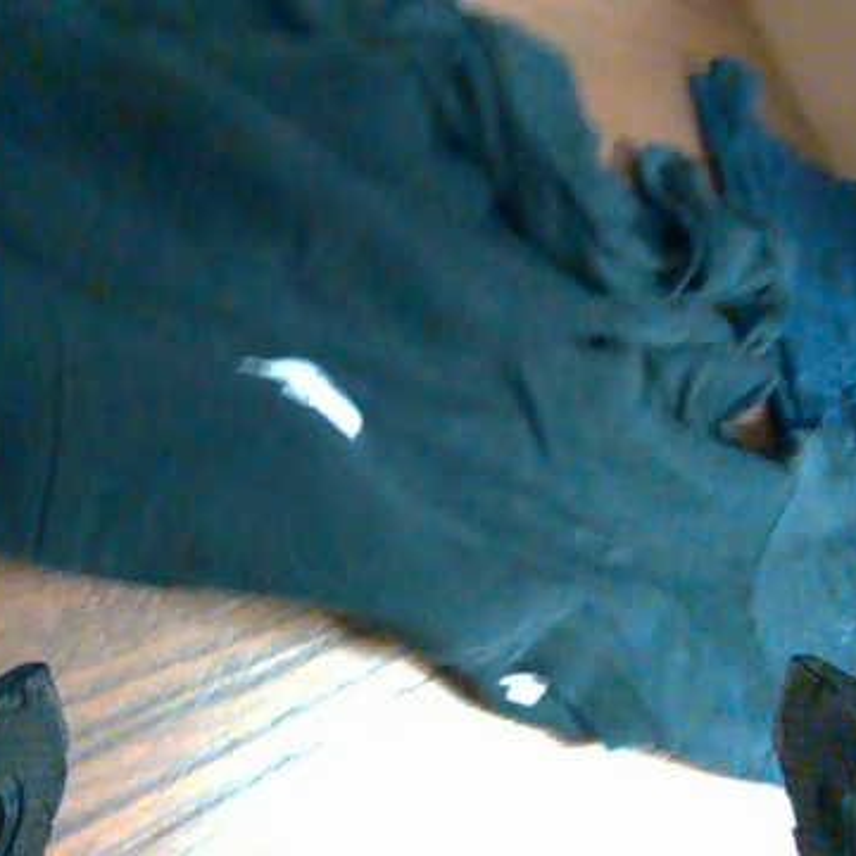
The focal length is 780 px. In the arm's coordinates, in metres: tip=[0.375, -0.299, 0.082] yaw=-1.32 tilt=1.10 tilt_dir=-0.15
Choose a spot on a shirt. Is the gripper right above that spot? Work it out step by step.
Shirt: pixel (257, 310)
Where the gripper would land: (146, 763)
Offset right in the picture ~ 0.008 m
Offset up in the picture ~ 0.117 m
Picture right, in the arm's axes = (cos(yaw), sin(yaw)) = (cos(-1.32), sin(-1.32)) = (0.248, -0.969)
Picture up, in the arm's axes = (-sin(yaw), cos(yaw)) = (0.969, 0.248)
Move = offset right * picture right + offset up * picture up = 0.008 * (0.248, -0.969) + 0.117 * (0.969, 0.248) = (0.115, 0.021) m
Goal = tip + move = (0.375, -0.299) + (0.115, 0.021) = (0.490, -0.278) m
Length of the move = sqrt(0.115**2 + 0.021**2) = 0.117 m
Lined up (within 0.02 m)? 0.117 >= 0.02, so no
